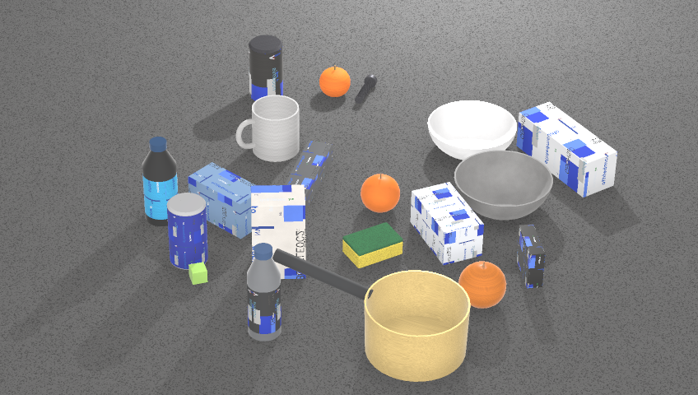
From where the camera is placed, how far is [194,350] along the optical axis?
3017 millimetres

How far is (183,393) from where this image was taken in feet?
9.613

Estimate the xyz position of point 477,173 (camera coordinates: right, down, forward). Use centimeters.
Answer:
(23.5, -4.4, 338.3)

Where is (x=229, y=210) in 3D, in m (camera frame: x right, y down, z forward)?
(-0.209, 0.022, 3.247)

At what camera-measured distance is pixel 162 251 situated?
3.231m

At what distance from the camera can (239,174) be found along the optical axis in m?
3.423

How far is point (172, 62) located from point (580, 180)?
896 mm

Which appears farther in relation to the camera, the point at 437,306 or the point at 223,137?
the point at 223,137

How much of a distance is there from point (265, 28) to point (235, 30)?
6.2 cm

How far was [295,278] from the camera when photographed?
10.404ft

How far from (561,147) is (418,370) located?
634 mm

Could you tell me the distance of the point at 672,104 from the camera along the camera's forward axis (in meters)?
3.636

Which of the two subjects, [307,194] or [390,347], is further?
[307,194]

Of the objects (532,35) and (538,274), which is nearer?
(538,274)

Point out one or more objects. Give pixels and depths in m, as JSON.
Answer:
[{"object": "box", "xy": [311, 168], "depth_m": 3.379}, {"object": "bowl", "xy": [503, 183], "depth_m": 3.390}]

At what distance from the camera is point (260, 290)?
297.6 centimetres

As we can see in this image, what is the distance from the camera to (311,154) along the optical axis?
3415 millimetres

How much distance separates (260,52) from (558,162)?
61.0cm
